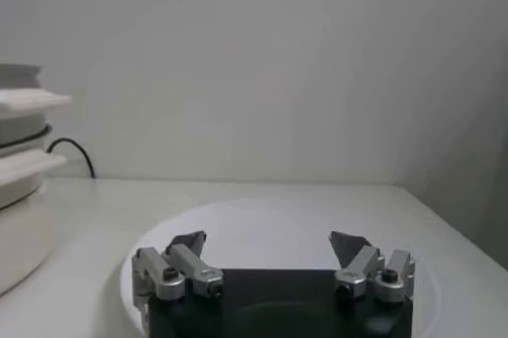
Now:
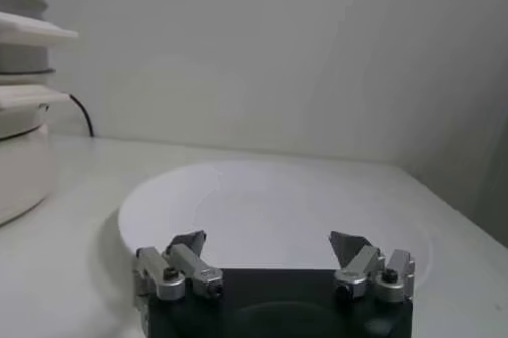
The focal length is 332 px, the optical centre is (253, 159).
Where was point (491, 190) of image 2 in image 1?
[496, 207]
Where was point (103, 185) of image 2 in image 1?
[104, 235]
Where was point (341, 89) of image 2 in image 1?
[337, 117]
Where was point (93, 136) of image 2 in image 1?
[94, 178]
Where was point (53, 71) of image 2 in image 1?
[49, 129]
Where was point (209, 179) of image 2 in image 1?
[209, 224]
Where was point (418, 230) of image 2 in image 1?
[421, 272]
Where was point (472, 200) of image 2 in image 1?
[477, 218]
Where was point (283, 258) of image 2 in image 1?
hidden
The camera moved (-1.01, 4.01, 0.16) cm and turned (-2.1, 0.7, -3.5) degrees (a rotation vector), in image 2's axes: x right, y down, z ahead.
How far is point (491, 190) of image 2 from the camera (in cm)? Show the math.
Match in image 1: (496, 207)
Lens distortion: small
With the camera's turn undone = (496, 207) rotated by (2.1, -0.7, 3.5) degrees = (486, 209)
Parallax in y = 209 - 190 = 19 px
Pixels from centre = 209 - 159 = 50 px
Depth = (focal length * move down - pixels from centre * move ahead) / parallax = (332 * 4.01 - 50 * 0.16) / 19 = (1331.32 - 8) / 19 = 1323.32 / 19 = 69.6 cm
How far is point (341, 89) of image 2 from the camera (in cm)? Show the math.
Match in image 1: (337, 117)
Lens distortion: small
With the camera's turn undone = (337, 117) rotated by (2.1, -0.7, 3.5) degrees = (336, 110)
Parallax in y = 110 - 89 = 21 px
Pixels from centre = 110 - 159 = -49 px
Depth = (focal length * move down - pixels from centre * move ahead) / parallax = (332 * 4.01 - (-49) * 0.16) / 21 = (1331.32 - (-7.84)) / 21 = 1339.16 / 21 = 63.8 cm
